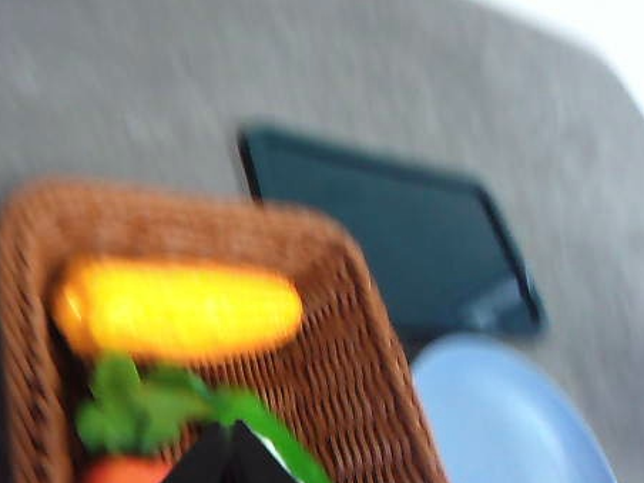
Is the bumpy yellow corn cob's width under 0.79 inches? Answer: no
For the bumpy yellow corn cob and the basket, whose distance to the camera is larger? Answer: the basket
